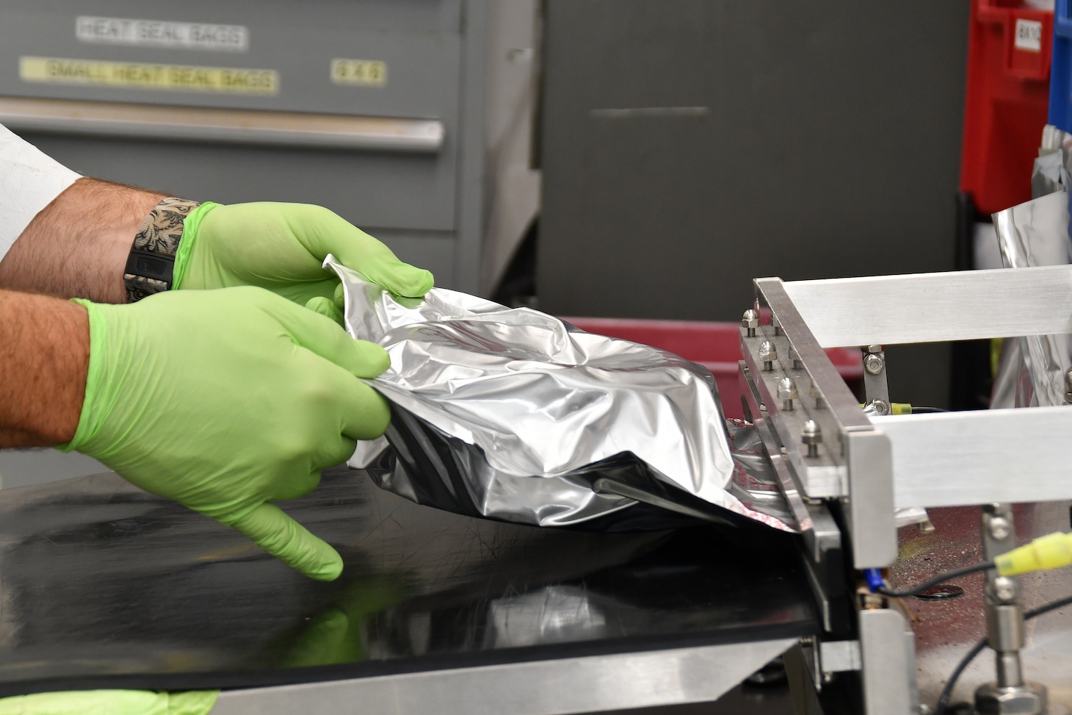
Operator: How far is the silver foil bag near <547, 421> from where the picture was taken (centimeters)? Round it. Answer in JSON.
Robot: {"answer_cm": 80}
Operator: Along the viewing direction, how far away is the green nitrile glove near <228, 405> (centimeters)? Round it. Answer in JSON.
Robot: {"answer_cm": 80}
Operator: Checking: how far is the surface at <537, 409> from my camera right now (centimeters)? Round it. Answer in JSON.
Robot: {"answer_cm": 81}
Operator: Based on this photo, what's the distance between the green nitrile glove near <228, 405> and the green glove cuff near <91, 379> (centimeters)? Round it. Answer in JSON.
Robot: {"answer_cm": 7}
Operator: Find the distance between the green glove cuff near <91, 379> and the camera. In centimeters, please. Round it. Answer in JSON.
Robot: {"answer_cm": 78}
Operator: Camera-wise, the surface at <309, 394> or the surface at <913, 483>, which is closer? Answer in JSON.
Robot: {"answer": "surface at <913, 483>"}
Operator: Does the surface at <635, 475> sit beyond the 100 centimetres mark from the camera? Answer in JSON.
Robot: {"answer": false}
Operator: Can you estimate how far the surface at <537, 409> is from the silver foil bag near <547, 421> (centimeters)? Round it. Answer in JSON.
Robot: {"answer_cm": 1}
